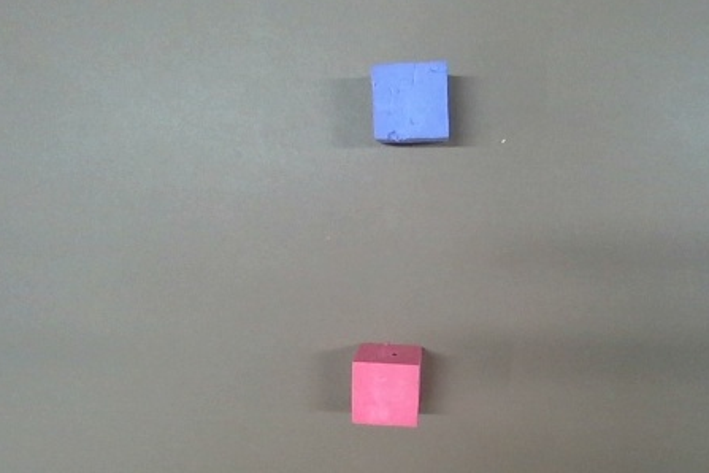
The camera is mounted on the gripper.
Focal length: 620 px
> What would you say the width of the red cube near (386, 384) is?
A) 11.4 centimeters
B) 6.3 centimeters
B)
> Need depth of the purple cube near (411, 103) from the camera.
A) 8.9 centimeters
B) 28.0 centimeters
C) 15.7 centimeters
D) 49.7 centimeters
D)
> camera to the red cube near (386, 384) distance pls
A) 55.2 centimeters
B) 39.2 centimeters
A)
